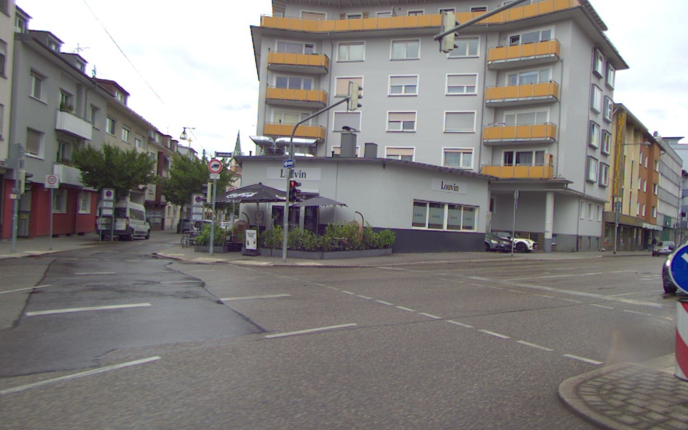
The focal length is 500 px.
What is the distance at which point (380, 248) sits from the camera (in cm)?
2315

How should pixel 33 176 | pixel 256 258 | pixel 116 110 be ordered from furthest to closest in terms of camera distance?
1. pixel 116 110
2. pixel 33 176
3. pixel 256 258

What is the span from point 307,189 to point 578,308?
1645 centimetres

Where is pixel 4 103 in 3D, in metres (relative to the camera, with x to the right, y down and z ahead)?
(-16.33, -5.16, 23.75)

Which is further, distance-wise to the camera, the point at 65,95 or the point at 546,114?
the point at 546,114

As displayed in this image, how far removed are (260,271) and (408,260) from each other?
8.36 metres

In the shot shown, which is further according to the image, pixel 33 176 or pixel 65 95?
pixel 65 95

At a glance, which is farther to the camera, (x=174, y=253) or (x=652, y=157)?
(x=652, y=157)

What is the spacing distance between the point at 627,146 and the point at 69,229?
5179 cm

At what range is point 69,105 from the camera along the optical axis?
31.9 m

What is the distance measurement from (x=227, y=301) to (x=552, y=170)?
31735 millimetres

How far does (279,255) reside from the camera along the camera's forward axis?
2121 cm

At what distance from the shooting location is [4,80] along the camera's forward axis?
933 inches

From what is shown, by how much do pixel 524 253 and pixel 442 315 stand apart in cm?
2273

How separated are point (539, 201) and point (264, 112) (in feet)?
76.2

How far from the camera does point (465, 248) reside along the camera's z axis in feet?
91.1

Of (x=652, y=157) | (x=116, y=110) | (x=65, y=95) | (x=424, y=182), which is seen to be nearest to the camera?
(x=424, y=182)

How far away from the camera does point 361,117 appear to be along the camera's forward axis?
40.8m

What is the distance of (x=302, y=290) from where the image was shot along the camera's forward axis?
1074cm

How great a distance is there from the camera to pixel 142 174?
104 feet

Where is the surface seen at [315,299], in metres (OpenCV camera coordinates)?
(-0.54, 1.55, 9.52)

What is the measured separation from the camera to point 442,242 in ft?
86.8

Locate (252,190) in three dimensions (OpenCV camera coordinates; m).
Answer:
(-4.03, -1.05, 22.08)
